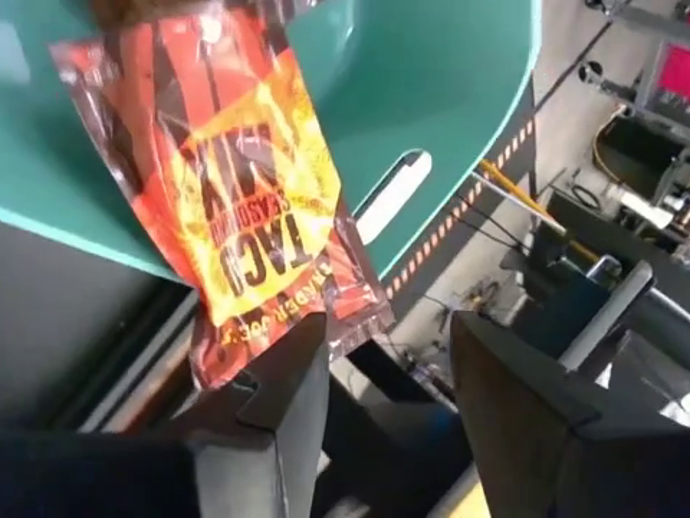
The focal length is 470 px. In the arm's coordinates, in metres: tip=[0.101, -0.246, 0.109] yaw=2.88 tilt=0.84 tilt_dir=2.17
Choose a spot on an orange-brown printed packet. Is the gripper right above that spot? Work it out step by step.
Orange-brown printed packet: at (236, 194)
Going straight down, the gripper lands at: (241, 185)
Gap right in the image ≈ -0.002 m
Gap up in the image ≈ -0.003 m
Image right, in the arm's axes = (cos(yaw), sin(yaw)) = (cos(2.88), sin(2.88)) = (-0.966, 0.259)
Image up, in the arm's axes = (-sin(yaw), cos(yaw)) = (-0.259, -0.966)
Move = gap right * image right + gap up * image up = -0.002 * (-0.966, 0.259) + (-0.003) * (-0.259, -0.966) = (0.003, 0.002) m
New position = tip + move = (0.101, -0.246) + (0.003, 0.002) = (0.104, -0.244) m
Distance to move = sqrt(0.003^2 + 0.002^2) = 0.004 m
Lined up (within 0.02 m)? 0.004 < 0.02, so yes
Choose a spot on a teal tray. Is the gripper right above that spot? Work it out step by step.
Teal tray: at (444, 87)
Going straight down, the gripper lands at: (241, 185)
Gap right in the image ≈ 0.093 m
Gap up in the image ≈ -0.002 m
Image right, in the arm's axes = (cos(yaw), sin(yaw)) = (cos(2.88), sin(2.88)) = (-0.966, 0.259)
Image up, in the arm's axes = (-sin(yaw), cos(yaw)) = (-0.259, -0.966)
Move = gap right * image right + gap up * image up = 0.093 * (-0.966, 0.259) + (-0.002) * (-0.259, -0.966) = (-0.089, 0.026) m
New position = tip + move = (0.101, -0.246) + (-0.089, 0.026) = (0.012, -0.220) m
Distance to move = sqrt((-0.089)^2 + 0.026^2) = 0.093 m
Lined up (within 0.02 m)? 0.093 >= 0.02, so no
